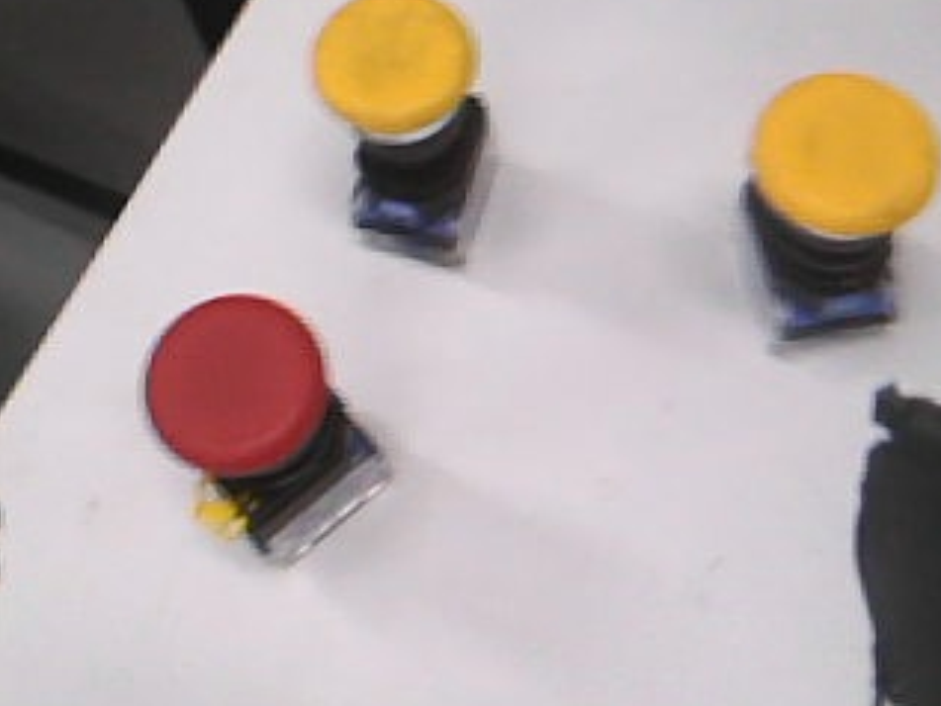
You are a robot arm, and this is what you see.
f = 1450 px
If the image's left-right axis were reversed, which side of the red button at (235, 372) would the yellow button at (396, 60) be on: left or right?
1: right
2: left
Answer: 2
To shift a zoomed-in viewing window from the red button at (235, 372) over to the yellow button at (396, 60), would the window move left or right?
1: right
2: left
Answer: 1
